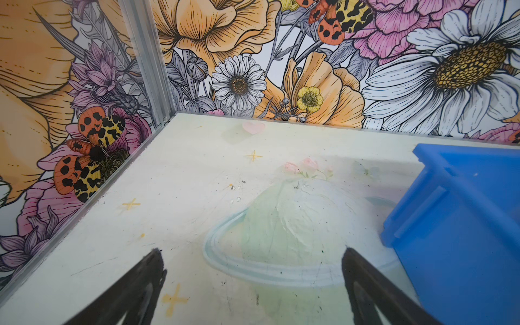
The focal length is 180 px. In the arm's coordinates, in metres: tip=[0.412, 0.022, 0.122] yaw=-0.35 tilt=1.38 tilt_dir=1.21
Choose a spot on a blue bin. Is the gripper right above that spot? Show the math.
Blue bin: pixel (452, 230)
Spot straight below the gripper: below the picture
Error right in the picture ≈ 0.166 m
Error up in the picture ≈ 0.039 m
Picture right, in the arm's axes = (cos(yaw), sin(yaw)) = (cos(-0.35), sin(-0.35)) = (0.939, -0.343)
Picture up, in the arm's axes = (-sin(yaw), cos(yaw)) = (0.343, 0.939)
Move = error right × picture right + error up × picture up = 0.166 × (0.939, -0.343) + 0.039 × (0.343, 0.939) = (0.169, -0.020) m
Goal = tip + move = (0.412, 0.022) + (0.169, -0.020) = (0.581, 0.002) m
Distance to move = √(0.169² + (-0.020)²) = 0.170 m
Lined up (within 0.02 m)? 0.170 ≥ 0.02, so no
